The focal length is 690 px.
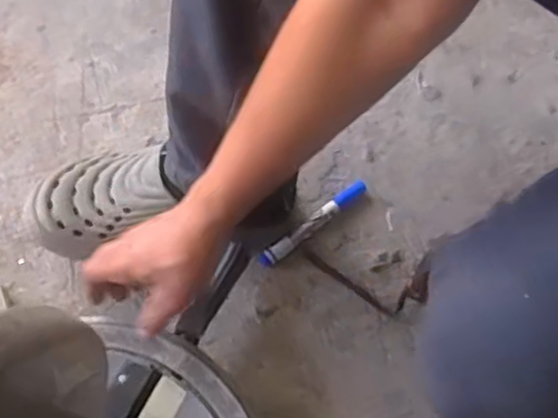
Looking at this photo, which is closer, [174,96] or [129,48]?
[174,96]

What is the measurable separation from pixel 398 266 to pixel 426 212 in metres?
0.07

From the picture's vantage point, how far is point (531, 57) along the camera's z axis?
0.86 m

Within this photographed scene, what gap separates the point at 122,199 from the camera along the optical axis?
2.260ft

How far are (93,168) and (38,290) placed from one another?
14.4 cm

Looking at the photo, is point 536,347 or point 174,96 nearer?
point 536,347

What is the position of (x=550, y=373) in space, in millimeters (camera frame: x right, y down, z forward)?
(123, 75, 323)

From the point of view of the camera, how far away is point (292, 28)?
0.44m

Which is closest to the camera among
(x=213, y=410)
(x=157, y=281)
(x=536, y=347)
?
(x=536, y=347)

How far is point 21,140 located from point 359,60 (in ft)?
1.69

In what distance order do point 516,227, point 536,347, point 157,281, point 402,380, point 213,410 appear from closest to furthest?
point 536,347
point 516,227
point 157,281
point 213,410
point 402,380

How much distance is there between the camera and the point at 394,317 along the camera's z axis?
72.5cm

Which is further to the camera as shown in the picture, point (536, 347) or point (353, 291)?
point (353, 291)

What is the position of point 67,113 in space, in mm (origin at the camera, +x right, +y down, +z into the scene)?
(-252, -114, 816)

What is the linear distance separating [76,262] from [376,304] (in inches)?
12.57

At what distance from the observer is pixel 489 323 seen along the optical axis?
0.34m

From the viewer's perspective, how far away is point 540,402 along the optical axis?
12.85 inches

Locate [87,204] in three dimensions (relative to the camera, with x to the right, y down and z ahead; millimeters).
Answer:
(-192, -4, 692)

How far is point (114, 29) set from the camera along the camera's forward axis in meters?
0.87

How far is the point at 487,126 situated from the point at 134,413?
1.668ft

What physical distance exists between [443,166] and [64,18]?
50.4cm

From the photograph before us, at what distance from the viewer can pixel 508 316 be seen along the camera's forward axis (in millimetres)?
336

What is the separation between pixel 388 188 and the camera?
0.79 m
